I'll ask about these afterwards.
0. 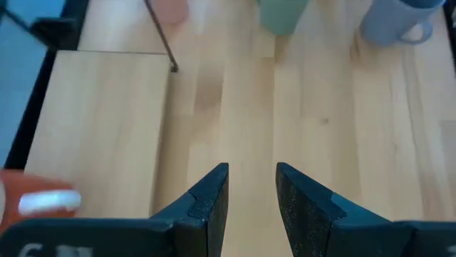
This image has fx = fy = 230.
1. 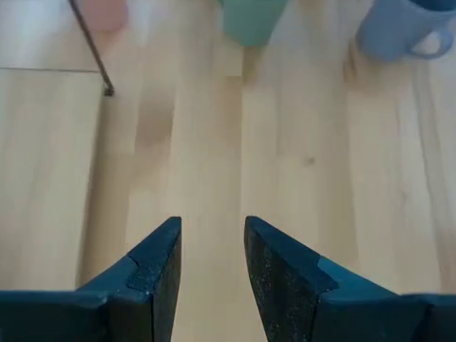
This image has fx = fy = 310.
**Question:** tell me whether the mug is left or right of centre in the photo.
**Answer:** Right.

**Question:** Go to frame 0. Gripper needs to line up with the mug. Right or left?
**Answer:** Right.

